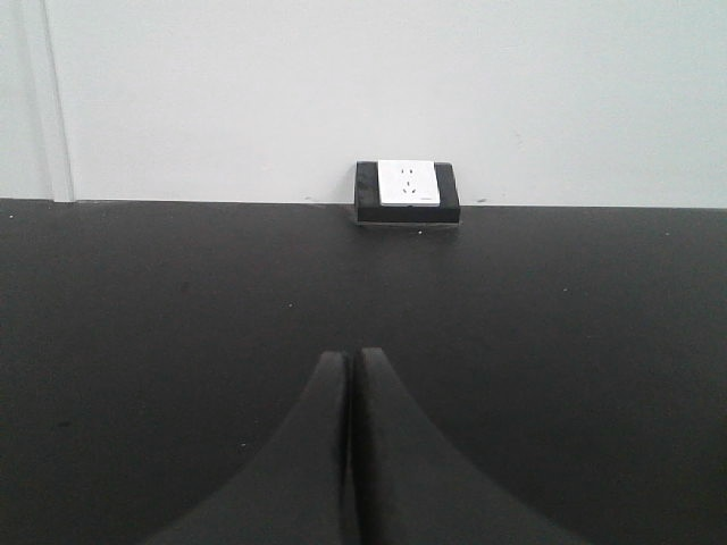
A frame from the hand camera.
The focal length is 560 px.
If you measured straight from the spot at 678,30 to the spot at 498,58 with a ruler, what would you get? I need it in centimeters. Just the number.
26

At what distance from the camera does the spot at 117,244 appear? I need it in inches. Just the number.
27

